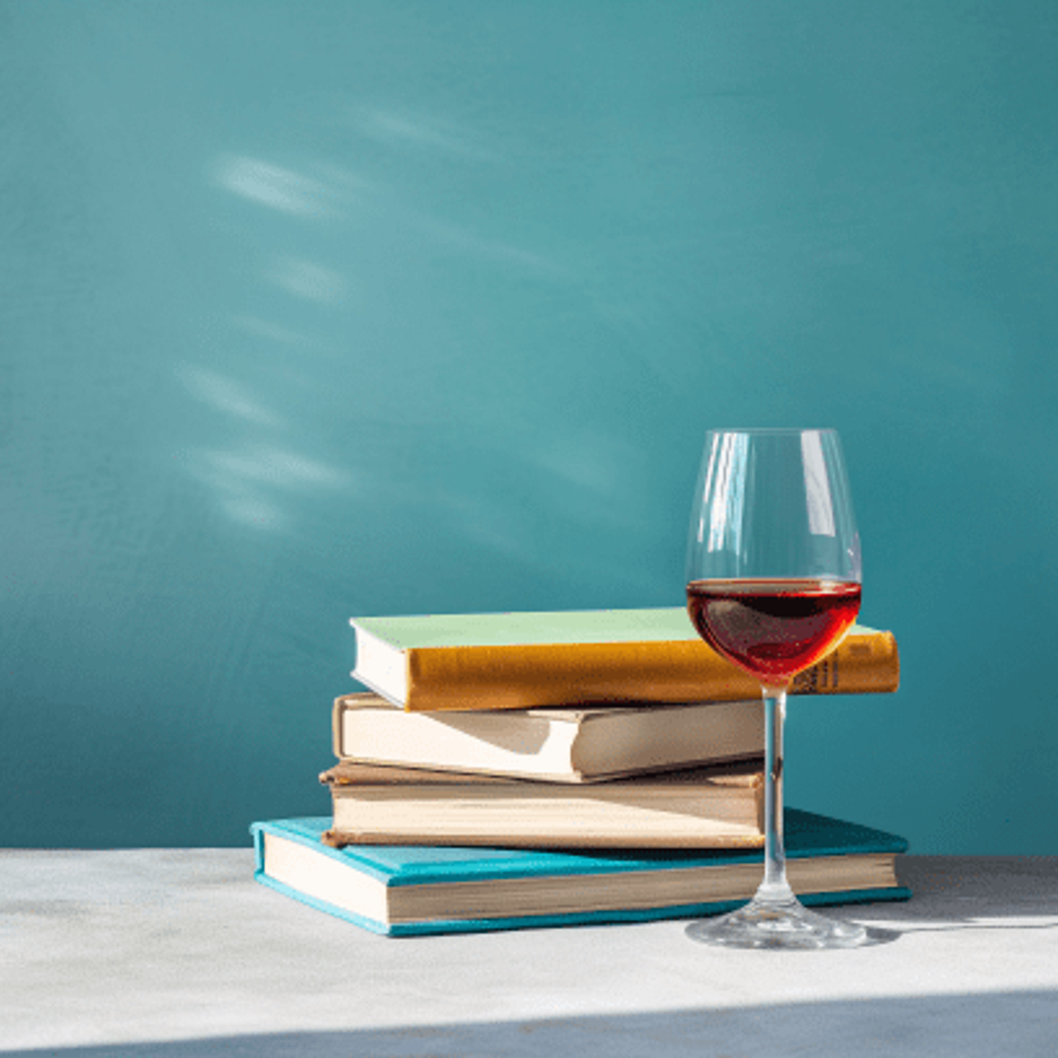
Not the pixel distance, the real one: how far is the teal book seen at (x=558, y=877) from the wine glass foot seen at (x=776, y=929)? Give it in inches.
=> Close to 3.8 inches.
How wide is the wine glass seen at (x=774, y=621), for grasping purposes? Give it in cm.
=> 6.2 centimetres wide.
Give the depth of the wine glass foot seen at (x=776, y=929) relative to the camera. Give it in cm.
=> Its depth is about 103.6 centimetres.
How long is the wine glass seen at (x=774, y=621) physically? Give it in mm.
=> Around 206 millimetres, longest side.
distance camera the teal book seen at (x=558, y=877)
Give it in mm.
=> The depth is 1076 millimetres.
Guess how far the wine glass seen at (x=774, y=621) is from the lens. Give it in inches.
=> Estimated at 41.3 inches.
